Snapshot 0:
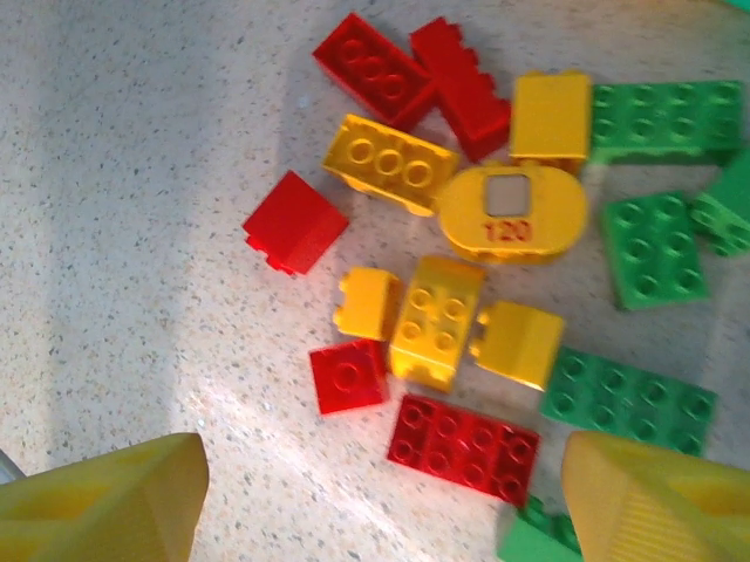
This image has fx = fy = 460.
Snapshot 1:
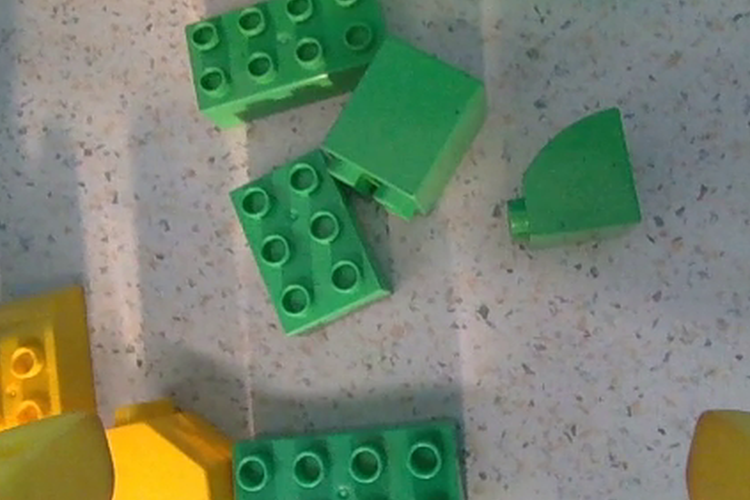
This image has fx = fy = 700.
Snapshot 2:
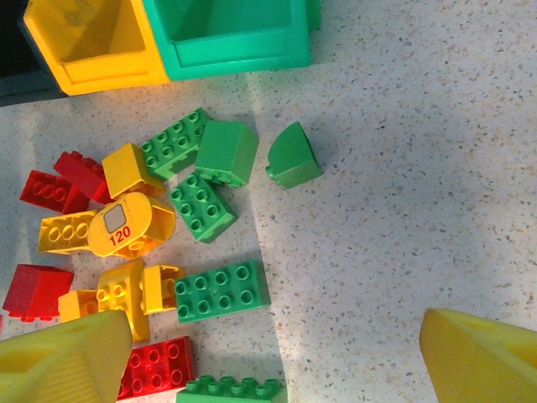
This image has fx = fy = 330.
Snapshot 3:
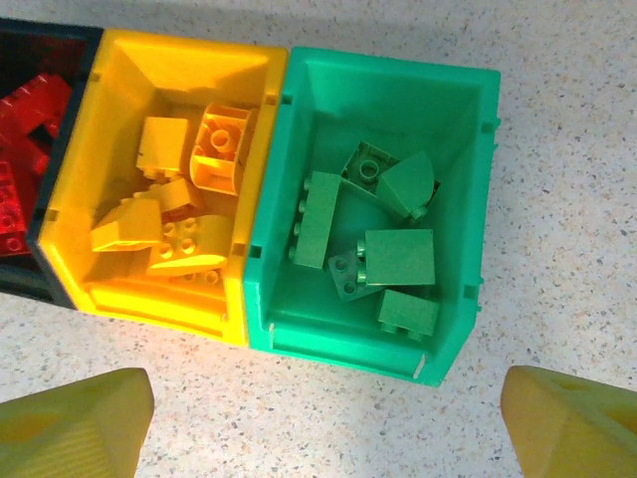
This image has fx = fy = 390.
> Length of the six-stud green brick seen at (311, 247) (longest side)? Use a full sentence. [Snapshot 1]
The estimated length of the six-stud green brick seen at (311, 247) is 4.8 centimetres.
